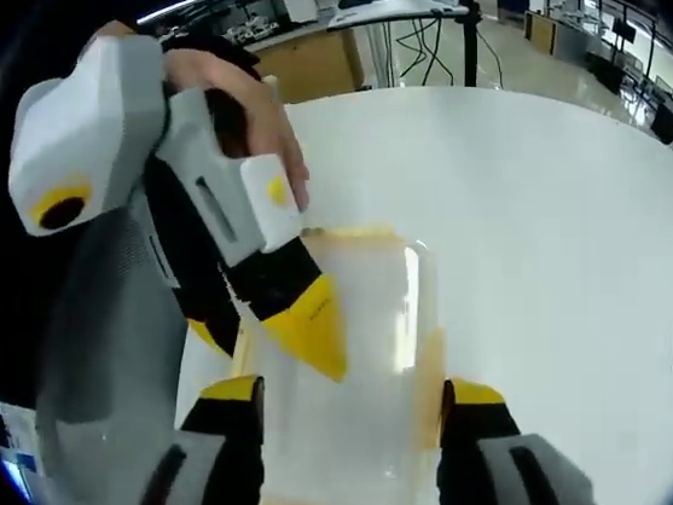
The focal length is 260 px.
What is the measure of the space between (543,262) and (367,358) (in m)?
0.181

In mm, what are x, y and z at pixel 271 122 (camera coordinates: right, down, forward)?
(-28, -54, 94)

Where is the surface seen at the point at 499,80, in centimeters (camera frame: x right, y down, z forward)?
(152.8, -167.6, 164.1)

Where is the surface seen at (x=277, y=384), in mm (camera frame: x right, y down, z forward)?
(-52, 112, 192)

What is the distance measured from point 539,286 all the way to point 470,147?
0.189 m

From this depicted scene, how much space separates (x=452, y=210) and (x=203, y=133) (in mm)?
225

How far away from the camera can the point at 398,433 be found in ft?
0.490

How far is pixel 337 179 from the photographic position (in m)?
0.291

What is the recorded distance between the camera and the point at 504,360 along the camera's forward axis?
15.2 cm

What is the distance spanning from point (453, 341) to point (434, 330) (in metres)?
0.018

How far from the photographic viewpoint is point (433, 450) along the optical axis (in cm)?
13.5

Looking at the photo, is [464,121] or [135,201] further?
[464,121]

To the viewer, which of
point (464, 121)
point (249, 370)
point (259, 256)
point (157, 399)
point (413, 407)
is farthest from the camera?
point (464, 121)

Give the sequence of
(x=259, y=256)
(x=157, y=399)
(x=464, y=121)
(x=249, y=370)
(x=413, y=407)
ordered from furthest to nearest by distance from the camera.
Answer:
1. (x=464, y=121)
2. (x=157, y=399)
3. (x=249, y=370)
4. (x=413, y=407)
5. (x=259, y=256)

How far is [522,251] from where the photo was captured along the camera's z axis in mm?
189

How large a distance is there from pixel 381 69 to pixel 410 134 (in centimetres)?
150.2

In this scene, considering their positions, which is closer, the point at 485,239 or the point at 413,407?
the point at 413,407

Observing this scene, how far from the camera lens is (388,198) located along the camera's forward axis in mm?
257

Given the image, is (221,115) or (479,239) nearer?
(221,115)

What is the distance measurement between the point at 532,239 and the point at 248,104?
0.823 ft

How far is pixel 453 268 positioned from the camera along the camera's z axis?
201 mm

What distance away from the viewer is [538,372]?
137 mm

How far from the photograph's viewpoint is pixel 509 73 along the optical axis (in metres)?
1.715
